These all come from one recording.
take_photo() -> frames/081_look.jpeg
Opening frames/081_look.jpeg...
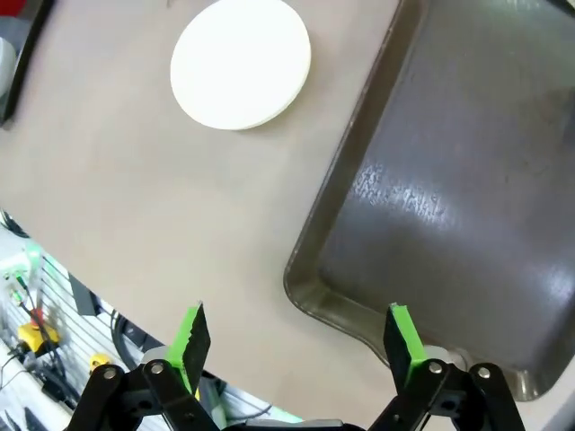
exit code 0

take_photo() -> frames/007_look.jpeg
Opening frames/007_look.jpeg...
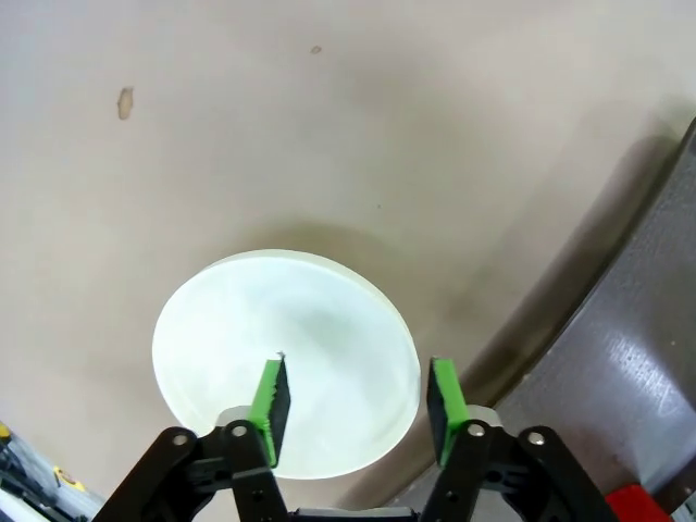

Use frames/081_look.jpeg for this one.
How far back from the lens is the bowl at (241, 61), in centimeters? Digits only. 23.0
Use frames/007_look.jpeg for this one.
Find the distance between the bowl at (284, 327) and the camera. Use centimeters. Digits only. 17.3
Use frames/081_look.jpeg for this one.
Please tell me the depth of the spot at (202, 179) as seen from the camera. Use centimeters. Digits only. 30.1
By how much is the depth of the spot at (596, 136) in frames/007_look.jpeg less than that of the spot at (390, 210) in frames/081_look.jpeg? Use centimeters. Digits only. 9.7
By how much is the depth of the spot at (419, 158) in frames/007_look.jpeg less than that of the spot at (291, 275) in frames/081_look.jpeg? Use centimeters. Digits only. 8.8
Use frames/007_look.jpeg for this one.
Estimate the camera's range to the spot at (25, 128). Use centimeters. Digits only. 17.5
